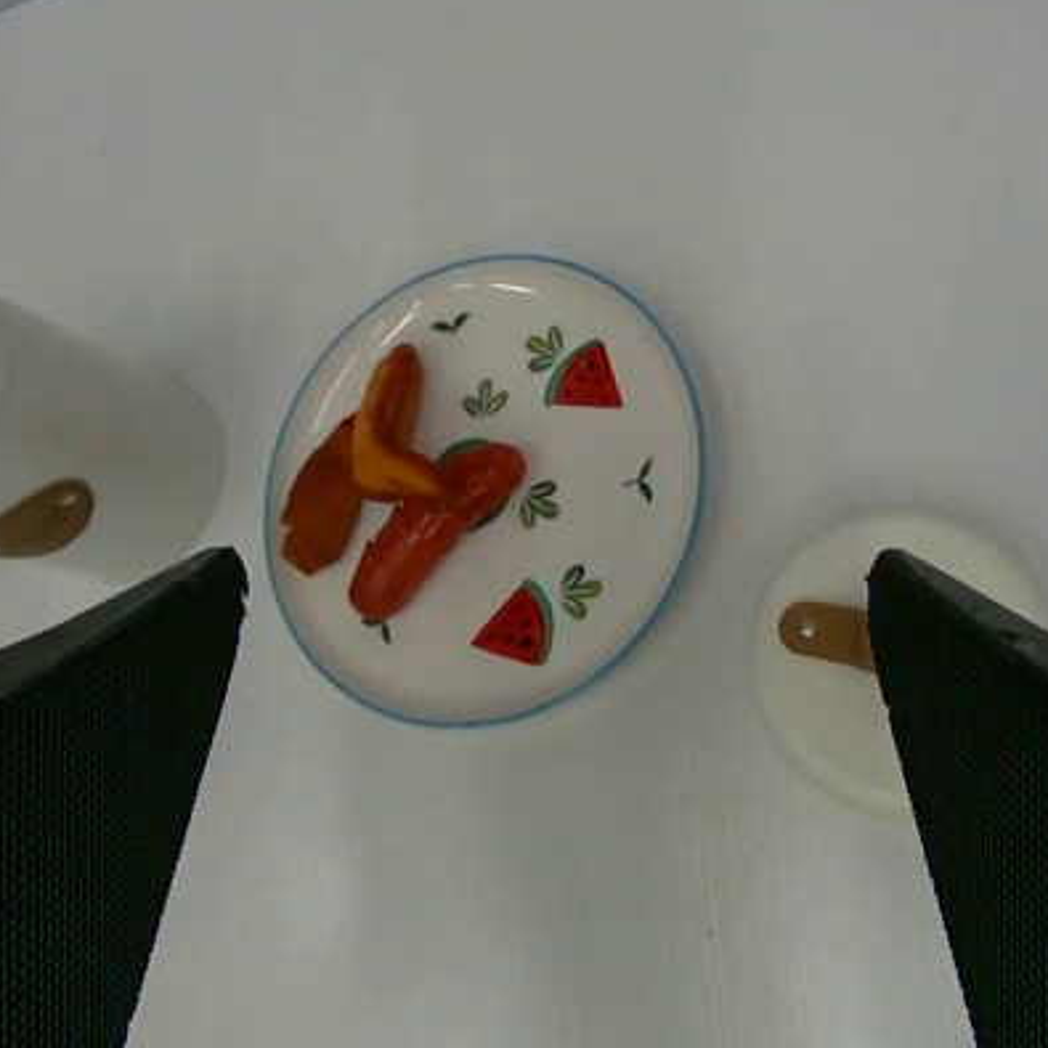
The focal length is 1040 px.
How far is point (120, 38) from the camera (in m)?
0.653
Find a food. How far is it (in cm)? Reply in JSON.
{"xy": [322, 510], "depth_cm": 45.7}
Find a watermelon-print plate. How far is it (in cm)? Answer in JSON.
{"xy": [547, 356], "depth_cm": 45.9}
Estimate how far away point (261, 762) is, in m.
0.454
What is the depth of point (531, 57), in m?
0.526
